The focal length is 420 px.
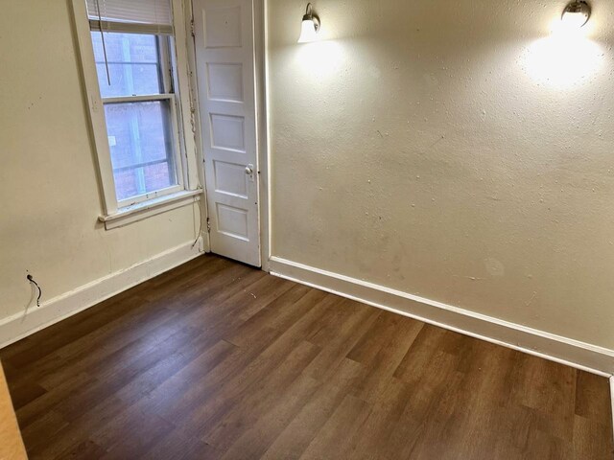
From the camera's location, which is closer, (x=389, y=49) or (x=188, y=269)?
(x=389, y=49)

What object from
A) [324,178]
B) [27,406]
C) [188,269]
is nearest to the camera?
[27,406]

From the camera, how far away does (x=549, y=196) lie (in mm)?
2273

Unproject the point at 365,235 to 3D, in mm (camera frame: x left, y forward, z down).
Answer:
(-401, 2930, 36)

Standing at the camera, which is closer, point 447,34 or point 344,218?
point 447,34

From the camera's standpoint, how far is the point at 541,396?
2.21m

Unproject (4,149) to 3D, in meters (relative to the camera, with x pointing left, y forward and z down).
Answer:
(1.67, 2.34, -0.45)

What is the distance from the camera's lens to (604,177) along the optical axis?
212cm

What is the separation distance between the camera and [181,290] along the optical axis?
125 inches

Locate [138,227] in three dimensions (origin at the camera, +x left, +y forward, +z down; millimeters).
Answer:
(1263, 3180, -18)

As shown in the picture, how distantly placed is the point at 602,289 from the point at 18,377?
3192 millimetres

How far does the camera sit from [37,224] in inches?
102

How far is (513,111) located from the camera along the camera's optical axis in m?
2.23

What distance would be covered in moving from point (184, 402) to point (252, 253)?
1518 millimetres

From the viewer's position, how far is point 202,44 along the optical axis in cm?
312

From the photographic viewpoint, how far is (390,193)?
2732mm

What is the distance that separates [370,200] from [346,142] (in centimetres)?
42

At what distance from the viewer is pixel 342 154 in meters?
2.83

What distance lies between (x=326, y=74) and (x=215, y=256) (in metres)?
1.86

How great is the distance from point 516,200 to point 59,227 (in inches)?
109

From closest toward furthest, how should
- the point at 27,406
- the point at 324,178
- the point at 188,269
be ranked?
the point at 27,406, the point at 324,178, the point at 188,269

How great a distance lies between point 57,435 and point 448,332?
2228 mm
